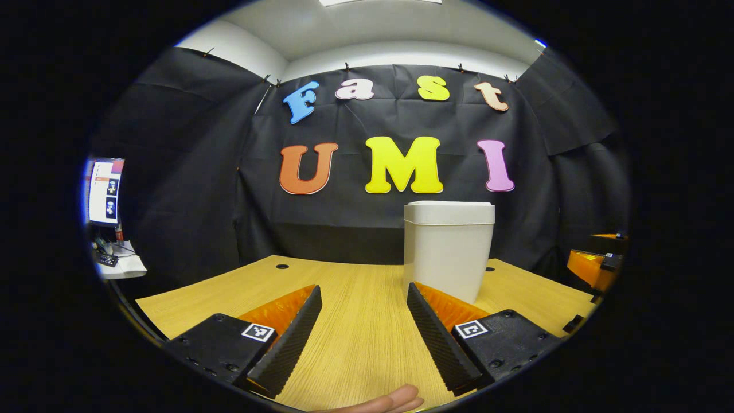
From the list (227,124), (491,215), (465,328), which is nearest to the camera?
(465,328)

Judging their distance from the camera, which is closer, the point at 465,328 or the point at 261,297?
the point at 465,328

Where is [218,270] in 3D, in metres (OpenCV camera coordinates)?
(-0.720, 0.336, 0.641)

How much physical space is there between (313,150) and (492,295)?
956mm

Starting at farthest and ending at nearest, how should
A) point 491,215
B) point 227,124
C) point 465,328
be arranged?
point 227,124
point 491,215
point 465,328

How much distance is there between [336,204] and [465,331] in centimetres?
73.8

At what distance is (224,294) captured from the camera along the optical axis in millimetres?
326

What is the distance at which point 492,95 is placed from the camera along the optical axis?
26.23 inches

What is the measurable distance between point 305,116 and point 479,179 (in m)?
0.940

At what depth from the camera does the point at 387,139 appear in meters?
0.784

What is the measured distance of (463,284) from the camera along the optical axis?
32.4 centimetres

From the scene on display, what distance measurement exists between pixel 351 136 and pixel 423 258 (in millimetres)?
722

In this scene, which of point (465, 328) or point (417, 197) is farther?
point (417, 197)

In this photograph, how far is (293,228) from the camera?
2.523 ft

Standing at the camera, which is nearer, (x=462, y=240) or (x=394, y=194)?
(x=462, y=240)

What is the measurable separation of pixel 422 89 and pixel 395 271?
3.455ft

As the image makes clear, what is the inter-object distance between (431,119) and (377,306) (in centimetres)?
91.8

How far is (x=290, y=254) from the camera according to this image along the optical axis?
2.563ft

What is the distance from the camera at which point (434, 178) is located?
2.431 feet

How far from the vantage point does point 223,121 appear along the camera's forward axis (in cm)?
60.7

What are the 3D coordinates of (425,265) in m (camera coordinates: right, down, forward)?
(0.119, 0.123, 0.334)

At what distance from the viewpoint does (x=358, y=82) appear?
0.829m

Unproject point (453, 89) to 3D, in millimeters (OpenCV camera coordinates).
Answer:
(511, -791, 744)
